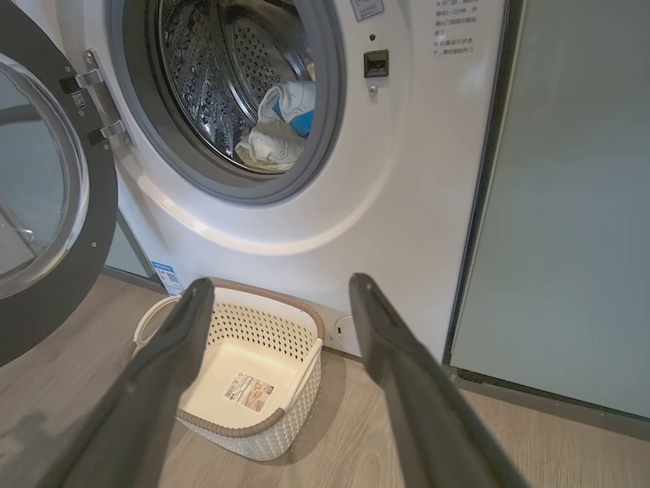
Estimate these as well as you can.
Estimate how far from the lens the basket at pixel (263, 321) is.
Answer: 0.596 meters
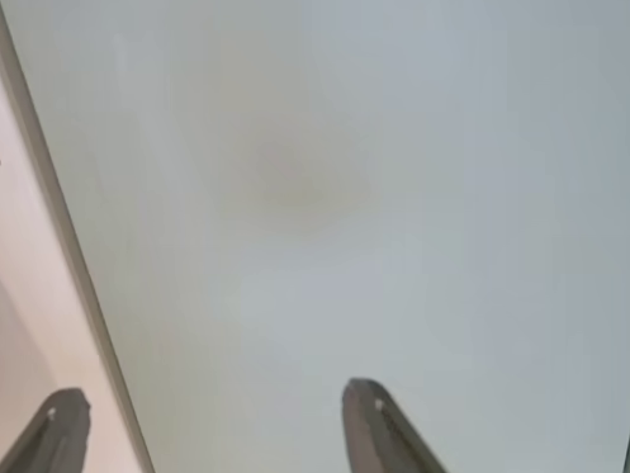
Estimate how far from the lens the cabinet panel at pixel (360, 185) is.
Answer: 0.428 meters
